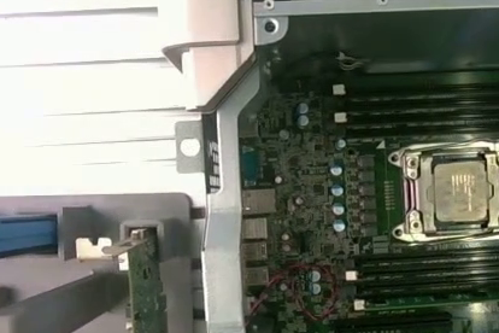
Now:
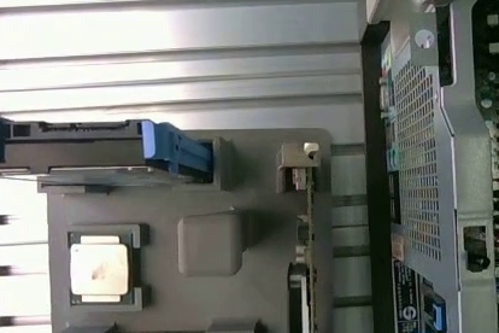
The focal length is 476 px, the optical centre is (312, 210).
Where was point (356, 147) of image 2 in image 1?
hidden
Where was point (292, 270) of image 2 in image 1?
out of view
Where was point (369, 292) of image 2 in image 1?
out of view
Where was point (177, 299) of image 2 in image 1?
out of view
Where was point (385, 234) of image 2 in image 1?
hidden
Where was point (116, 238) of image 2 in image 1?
out of view
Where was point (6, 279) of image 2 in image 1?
out of view
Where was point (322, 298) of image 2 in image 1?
out of view
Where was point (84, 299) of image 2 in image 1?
out of view
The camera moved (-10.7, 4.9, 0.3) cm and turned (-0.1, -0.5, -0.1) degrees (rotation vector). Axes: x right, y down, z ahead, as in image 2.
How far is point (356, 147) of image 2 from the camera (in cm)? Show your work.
Match in image 1: hidden, so can't triangulate
Depth ≈ 37.3 cm
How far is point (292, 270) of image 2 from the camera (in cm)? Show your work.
Match in image 1: out of view, so can't triangulate
Depth ≈ 30.4 cm
